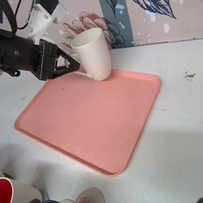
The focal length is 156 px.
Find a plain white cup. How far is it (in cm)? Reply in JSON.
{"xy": [92, 52], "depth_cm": 35.8}
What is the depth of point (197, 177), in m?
0.274
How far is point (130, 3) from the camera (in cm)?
47.5
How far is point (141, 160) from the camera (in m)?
0.318
